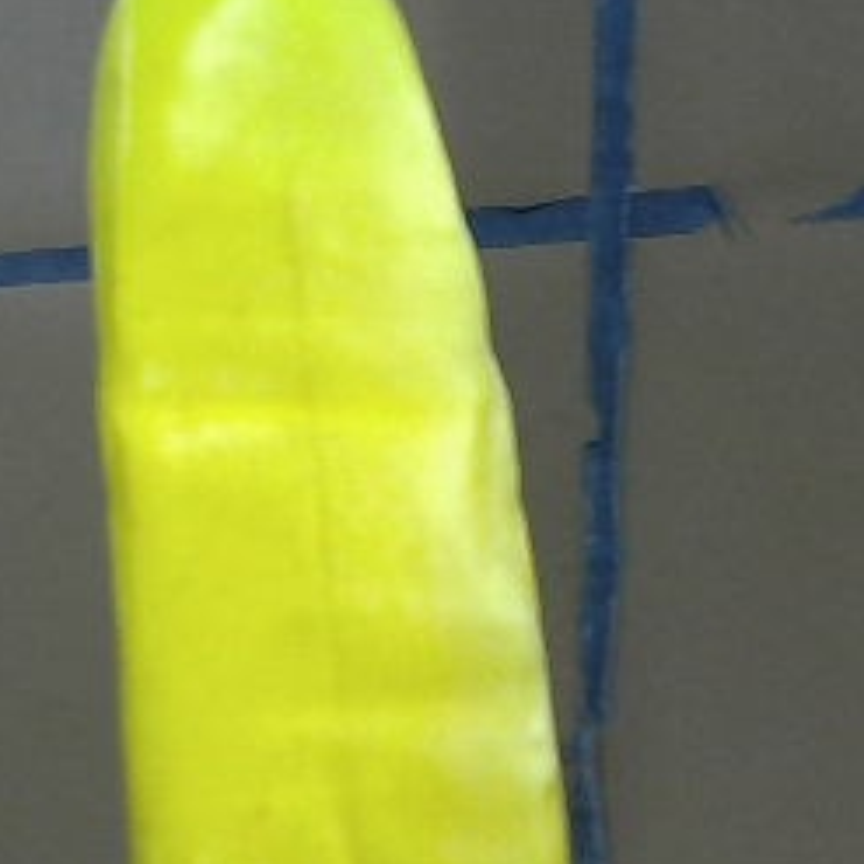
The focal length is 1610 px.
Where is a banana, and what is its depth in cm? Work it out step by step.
Location: (309, 529)
Edges: (107, 472), (515, 437)
Size in pixels = sqrt((515 - 107)**2 + (472 - 437)**2) = 409 px
Physical size ~ 3.2 cm
Distance from the camera = focal length * physical size / size in pixels = 1610 * 3.2 / 409 = 12.6 cm
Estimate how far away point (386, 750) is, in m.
0.114
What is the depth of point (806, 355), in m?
0.317
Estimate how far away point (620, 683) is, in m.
0.321
